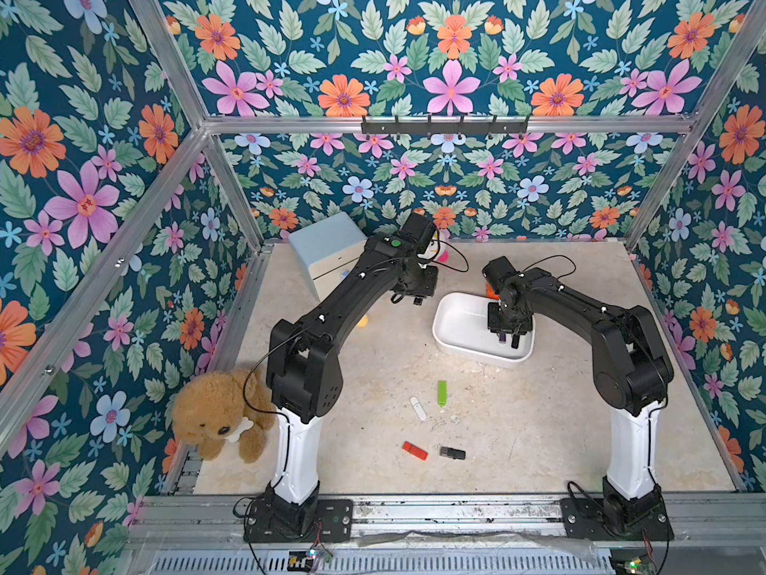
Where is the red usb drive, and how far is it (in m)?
(418, 452), 0.835 m
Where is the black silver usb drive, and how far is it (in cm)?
(448, 452), 83.3 cm
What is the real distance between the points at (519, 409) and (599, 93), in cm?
75.6
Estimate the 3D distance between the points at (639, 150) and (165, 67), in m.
1.143
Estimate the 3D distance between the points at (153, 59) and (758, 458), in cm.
149.8
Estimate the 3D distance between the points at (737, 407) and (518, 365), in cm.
47.5
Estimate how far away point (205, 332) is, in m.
1.007
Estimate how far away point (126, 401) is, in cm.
75.2
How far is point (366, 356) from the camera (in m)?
0.981
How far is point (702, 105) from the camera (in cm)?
91.4
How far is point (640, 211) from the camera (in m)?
1.166
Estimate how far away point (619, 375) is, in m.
0.539
